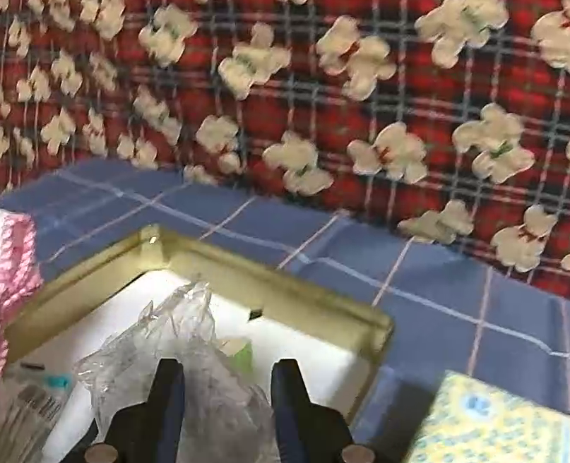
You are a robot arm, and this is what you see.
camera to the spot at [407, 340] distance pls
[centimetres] 30.8 cm.
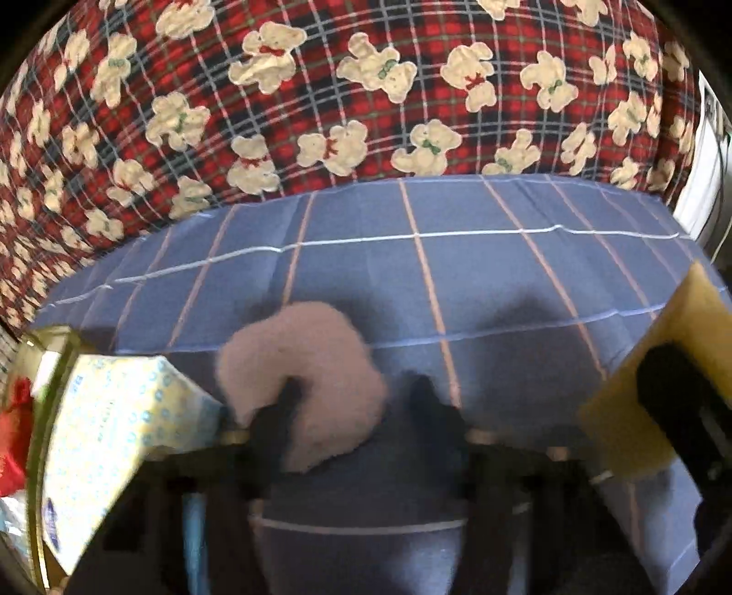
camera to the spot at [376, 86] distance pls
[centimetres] 19.4 cm.
